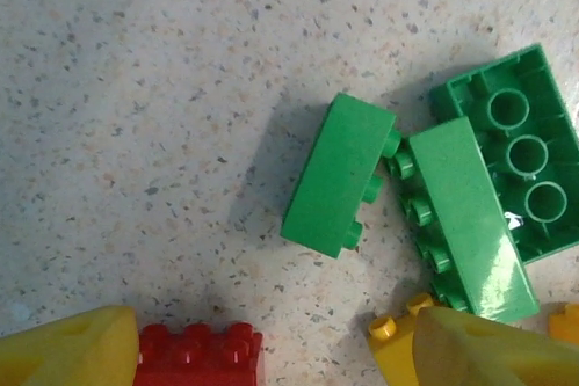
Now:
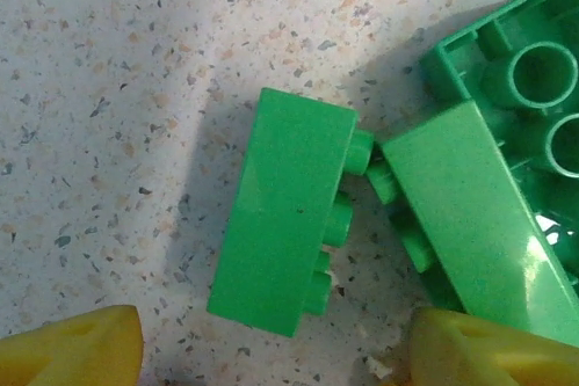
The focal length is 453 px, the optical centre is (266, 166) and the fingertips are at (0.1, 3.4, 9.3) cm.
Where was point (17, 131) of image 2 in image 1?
[130, 104]
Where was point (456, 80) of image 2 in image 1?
[456, 105]
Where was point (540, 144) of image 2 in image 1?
[502, 153]
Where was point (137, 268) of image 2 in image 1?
[206, 217]
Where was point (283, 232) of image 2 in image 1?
[338, 188]
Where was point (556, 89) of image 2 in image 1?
[514, 119]
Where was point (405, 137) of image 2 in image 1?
[424, 136]
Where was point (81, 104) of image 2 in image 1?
[184, 91]
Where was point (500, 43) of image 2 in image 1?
[483, 87]
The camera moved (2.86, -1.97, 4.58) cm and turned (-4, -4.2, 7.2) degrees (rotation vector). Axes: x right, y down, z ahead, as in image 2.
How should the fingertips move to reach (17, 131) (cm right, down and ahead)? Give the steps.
Match in image 1: (130, 104)
Lens distortion: small
Corrected for the turn = (130, 104) rotated by (4, 4.2, -7.2) degrees = (156, 88)
Shift in x = 156 - 17 = 139 px
Pixels from centre = 156 - 266 = -110 px
Depth = (focal length * move right - pixels from centre * move ahead) / shift = (453 * 2.86 - (-110) * 4.58) / 139 = (1295.58 - (-503.8)) / 139 = 1799.38 / 139 = 12.9 cm
Right of the camera = (x - centre x) * depth / focal length = (17 - 266) * 12.9 / 453 = -7.1 cm
Down from the camera = (y - centre y) * depth / focal length = (131 - 166) * 12.9 / 453 = -1.0 cm
Offset = (right, down, depth) - fingertips = (-7.1, -1.0, 12.9) - (0.1, 3.4, 9.3) = (-7.2, -4.4, 3.6) cm
Between the fingers? no
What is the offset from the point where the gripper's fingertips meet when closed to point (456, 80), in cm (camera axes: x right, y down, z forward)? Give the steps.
Match in image 1: (456, 105)
Lens distortion: small
Corrected for the turn = (456, 105) rotated by (4, 4.2, -7.2) degrees = (488, 43)
Shift in y = 43 - 80 = -37 px
Pixels from centre = 43 - 166 = -123 px
Depth = (focal length * move down - pixels from centre * move ahead) / shift = (453 * (-1.97) - (-123) * 4.58) / (-37) = (-892.41 - (-563.34)) / (-37) = -329.07 / (-37) = 8.9 cm
Right of the camera = (x - centre x) * depth / focal length = (456 - 266) * 8.9 / 453 = 3.7 cm
Down from the camera = (y - centre y) * depth / focal length = (80 - 166) * 8.9 / 453 = -1.7 cm
Offset = (right, down, depth) - fingertips = (3.7, -1.7, 8.9) - (0.1, 3.4, 9.3) = (3.6, -5.1, -0.4) cm
Between the fingers? no
